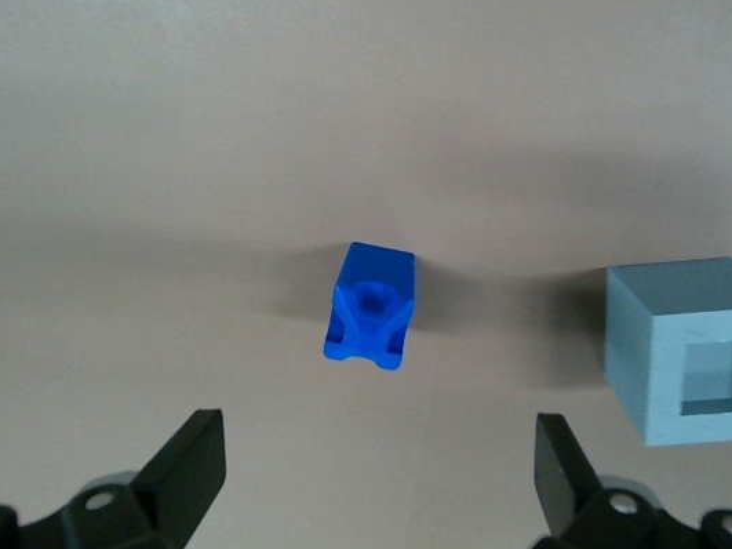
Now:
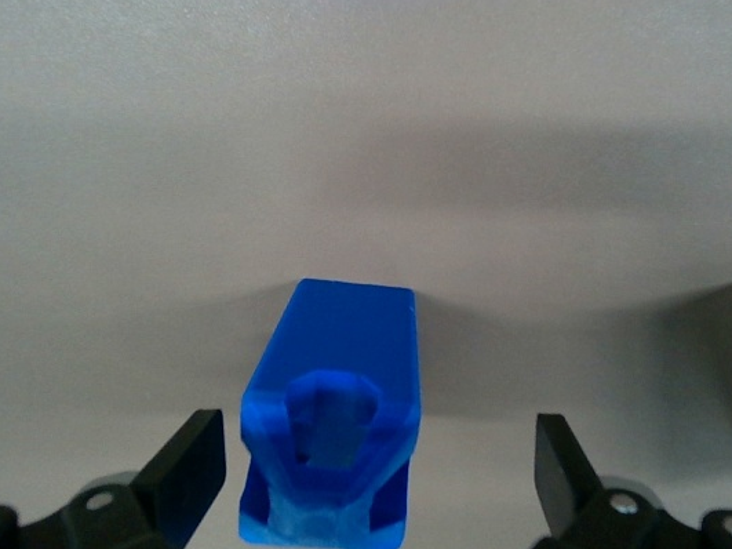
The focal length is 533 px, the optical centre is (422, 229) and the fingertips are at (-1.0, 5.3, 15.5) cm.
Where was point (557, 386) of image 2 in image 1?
[490, 320]
